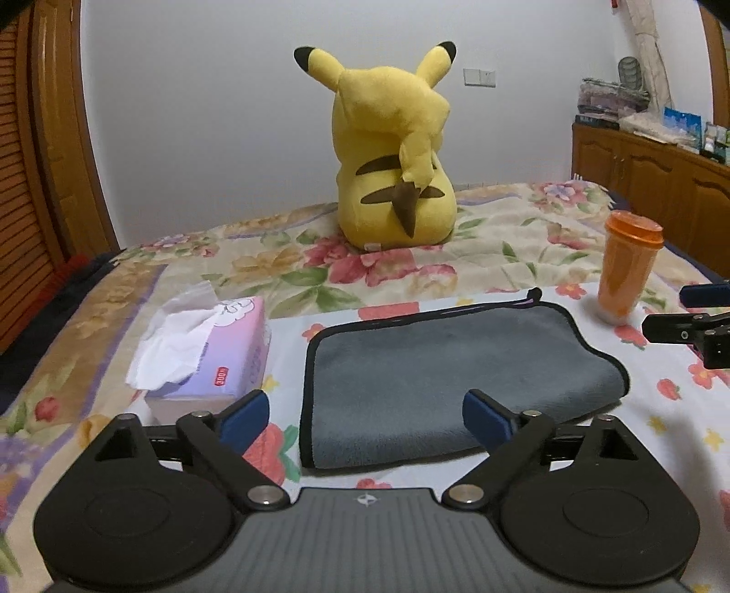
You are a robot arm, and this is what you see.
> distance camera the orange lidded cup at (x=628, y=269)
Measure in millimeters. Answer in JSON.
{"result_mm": 320}
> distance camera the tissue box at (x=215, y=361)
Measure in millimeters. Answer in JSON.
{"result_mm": 275}
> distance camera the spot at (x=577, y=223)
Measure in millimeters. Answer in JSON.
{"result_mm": 720}
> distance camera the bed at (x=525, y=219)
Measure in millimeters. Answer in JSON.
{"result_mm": 731}
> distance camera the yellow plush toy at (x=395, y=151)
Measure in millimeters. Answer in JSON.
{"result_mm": 556}
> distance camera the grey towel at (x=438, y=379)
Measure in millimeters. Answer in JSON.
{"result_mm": 303}
